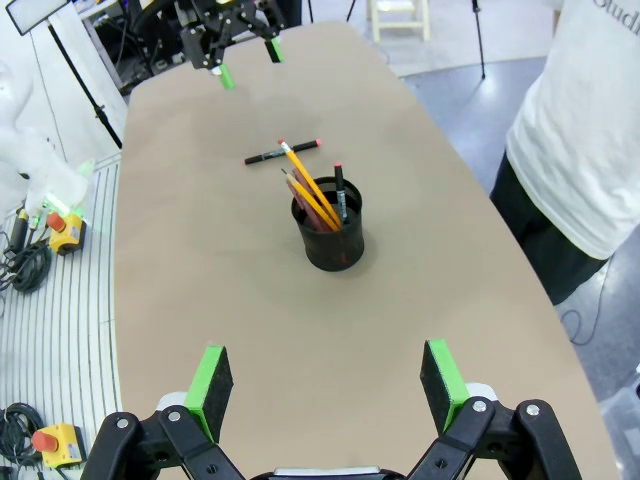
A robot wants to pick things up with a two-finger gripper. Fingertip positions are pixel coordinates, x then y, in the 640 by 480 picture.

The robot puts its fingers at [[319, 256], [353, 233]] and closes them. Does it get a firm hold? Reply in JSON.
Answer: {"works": false, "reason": "finger_hits_object"}

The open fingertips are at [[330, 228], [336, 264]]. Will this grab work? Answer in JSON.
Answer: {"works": true}

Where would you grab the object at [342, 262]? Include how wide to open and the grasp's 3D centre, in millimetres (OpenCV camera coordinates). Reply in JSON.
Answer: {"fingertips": [[295, 242], [369, 233]], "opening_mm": 90, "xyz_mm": [14, -12, 434]}

